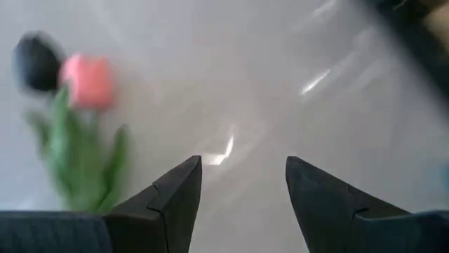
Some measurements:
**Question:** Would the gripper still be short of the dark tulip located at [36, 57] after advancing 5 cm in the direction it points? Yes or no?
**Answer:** Yes

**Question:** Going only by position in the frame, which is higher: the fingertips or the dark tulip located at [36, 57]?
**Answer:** In the frame, the dark tulip located at [36, 57] appears higher than the fingertips.

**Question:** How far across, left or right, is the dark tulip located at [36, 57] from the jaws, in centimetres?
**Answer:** 16.0 cm to the left, approximately.

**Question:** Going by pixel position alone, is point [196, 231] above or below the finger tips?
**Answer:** In the photo, point [196, 231] is below the finger tips.

